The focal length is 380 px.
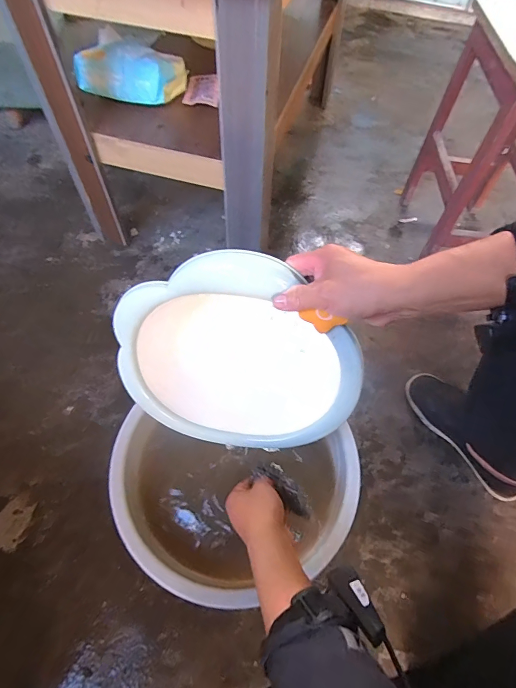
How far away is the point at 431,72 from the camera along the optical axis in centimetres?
134.1

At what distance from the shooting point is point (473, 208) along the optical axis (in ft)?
3.572

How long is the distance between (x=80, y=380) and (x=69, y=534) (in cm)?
29.8

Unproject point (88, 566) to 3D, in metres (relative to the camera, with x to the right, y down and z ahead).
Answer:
(-0.292, 0.384, 0.659)

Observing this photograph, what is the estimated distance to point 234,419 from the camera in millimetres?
567

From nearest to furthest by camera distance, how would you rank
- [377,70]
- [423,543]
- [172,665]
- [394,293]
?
[394,293], [172,665], [423,543], [377,70]

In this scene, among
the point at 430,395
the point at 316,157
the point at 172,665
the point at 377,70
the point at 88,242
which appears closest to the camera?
the point at 172,665

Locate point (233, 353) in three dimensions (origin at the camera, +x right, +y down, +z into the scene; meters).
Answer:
(-0.037, 0.014, 0.582)

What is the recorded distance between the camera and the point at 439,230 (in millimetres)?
850

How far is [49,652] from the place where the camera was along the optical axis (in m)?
0.617

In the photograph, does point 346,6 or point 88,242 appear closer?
point 88,242

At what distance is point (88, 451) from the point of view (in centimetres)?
75.4

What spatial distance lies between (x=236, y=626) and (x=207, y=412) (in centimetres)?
37.6

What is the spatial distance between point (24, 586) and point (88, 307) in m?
0.560

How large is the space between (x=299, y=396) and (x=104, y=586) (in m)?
0.466

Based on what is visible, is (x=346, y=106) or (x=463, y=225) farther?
(x=346, y=106)

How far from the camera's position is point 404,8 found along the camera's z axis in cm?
145.3

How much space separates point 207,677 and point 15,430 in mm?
562

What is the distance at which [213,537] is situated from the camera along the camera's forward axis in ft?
1.941

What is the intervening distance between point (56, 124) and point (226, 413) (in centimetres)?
68.4

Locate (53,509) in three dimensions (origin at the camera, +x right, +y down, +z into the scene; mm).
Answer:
(-372, 302, 697)

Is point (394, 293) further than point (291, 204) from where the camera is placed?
No

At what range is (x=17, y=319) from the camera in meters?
0.871
